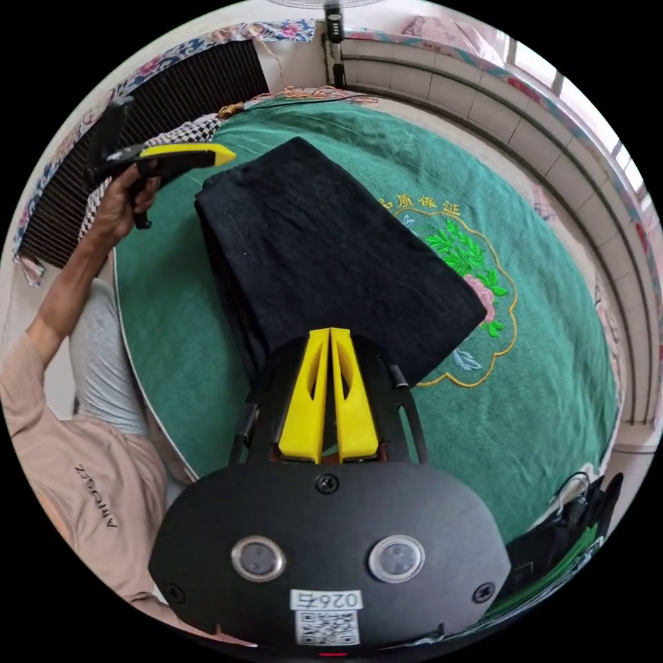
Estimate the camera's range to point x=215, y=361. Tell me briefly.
Point x=215, y=361 has a depth from the camera of 198 mm.
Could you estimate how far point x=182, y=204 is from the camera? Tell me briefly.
From the lens, point x=182, y=204 is about 256 mm away.
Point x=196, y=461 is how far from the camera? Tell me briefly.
The z-distance from the camera to point x=196, y=461 is 175 mm.
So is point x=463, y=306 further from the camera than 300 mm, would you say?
no
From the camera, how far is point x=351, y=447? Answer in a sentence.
The distance between the camera and point x=351, y=447 comes out to 61 mm.
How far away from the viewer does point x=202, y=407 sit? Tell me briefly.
The camera is separated from point x=202, y=407 by 189 mm.
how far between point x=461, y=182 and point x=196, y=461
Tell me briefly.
The distance separating point x=461, y=182 and point x=196, y=461 is roughly 554 mm.
